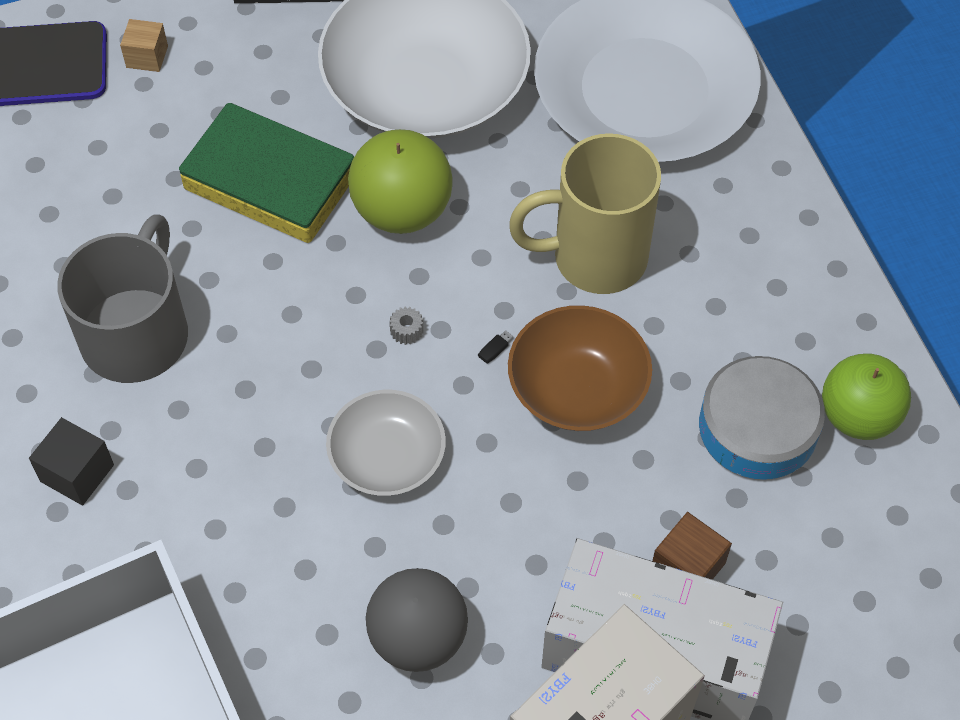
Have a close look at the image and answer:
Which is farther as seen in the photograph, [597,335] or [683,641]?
[597,335]

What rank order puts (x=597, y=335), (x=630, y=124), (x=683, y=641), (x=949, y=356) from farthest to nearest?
(x=949, y=356) > (x=630, y=124) > (x=597, y=335) > (x=683, y=641)

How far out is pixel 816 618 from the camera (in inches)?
45.53

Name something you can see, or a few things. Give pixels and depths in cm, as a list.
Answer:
- sponge (267, 172): 130.9 cm
- ball (416, 619): 108.7 cm

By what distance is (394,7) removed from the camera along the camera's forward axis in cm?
140.2

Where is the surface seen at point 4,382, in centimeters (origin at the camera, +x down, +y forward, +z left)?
(1.6, 124.7, 34.5)

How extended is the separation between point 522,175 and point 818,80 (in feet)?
3.38

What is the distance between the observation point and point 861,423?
1.19 m

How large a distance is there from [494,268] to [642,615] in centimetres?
32.7

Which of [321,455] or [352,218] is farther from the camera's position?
[352,218]

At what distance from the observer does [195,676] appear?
3.713 feet

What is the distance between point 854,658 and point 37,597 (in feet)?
1.75

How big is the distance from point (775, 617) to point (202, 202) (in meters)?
0.55

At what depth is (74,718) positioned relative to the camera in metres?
1.12

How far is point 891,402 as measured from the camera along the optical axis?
1182mm

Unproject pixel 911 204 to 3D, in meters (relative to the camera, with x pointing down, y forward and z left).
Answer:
(-0.196, 2.160, -0.543)

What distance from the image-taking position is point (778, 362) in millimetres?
1216

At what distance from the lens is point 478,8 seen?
4.581ft
